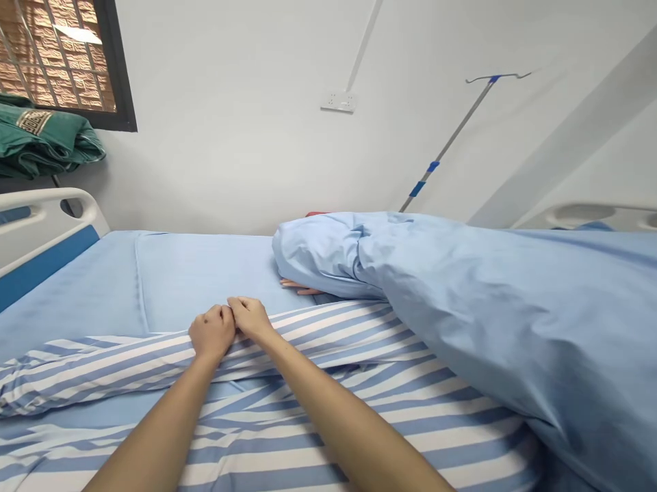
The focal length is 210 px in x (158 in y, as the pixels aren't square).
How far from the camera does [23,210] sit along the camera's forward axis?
0.313m

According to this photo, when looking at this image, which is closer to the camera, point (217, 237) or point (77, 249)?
point (77, 249)

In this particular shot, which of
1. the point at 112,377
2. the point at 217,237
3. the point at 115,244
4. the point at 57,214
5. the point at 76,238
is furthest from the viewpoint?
the point at 217,237

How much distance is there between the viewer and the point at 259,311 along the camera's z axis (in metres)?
0.343

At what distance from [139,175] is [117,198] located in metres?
0.255

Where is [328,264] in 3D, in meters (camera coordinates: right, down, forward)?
(-0.002, 0.057, 0.518)

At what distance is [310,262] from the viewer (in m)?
0.543

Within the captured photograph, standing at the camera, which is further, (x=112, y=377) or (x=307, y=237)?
(x=307, y=237)

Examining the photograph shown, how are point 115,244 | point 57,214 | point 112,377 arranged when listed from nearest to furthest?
point 112,377 → point 57,214 → point 115,244

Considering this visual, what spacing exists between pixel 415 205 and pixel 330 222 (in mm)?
1008

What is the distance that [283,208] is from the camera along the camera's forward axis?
1.191 meters

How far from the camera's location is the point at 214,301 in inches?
19.56

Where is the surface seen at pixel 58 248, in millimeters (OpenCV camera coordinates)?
(-774, 10, 400)

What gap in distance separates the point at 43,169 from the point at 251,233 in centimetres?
104.9

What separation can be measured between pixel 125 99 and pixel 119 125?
14.6 centimetres

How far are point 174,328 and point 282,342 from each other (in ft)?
0.948

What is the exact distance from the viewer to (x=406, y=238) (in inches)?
18.94

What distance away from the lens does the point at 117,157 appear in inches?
31.79

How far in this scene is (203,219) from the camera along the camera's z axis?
3.474ft

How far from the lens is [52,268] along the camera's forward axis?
384mm

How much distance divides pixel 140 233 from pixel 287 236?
64.6 centimetres

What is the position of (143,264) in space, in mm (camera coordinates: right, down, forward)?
(-562, 79, 520)

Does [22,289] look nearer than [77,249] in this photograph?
Yes
